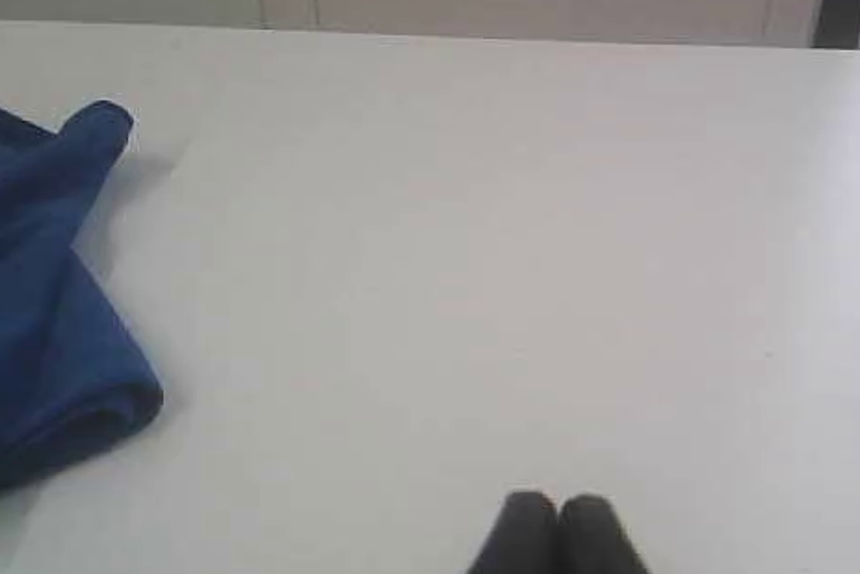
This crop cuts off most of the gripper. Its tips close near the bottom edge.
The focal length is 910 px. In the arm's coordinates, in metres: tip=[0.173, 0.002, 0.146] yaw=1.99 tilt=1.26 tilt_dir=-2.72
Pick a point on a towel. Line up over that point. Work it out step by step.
Towel: pixel (38, 305)
Going straight down, the gripper lands: below the picture
Error right in the picture: about -0.209 m
Error up in the picture: about 0.230 m
Picture right, in the arm's axes = (cos(yaw), sin(yaw)) = (cos(1.99), sin(1.99)) = (-0.407, 0.913)
Picture up, in the arm's axes = (-sin(yaw), cos(yaw)) = (-0.913, -0.407)
Move = error right * picture right + error up * picture up = -0.209 * (-0.407, 0.913) + 0.230 * (-0.913, -0.407) = (-0.125, -0.284) m
Target = tip + move = (0.173, 0.002) + (-0.125, -0.284) = (0.048, -0.282) m
Length of the move = sqrt((-0.125)^2 + (-0.284)^2) = 0.310 m
Already lined up (within 0.02 m)? 0.310 >= 0.02, so no
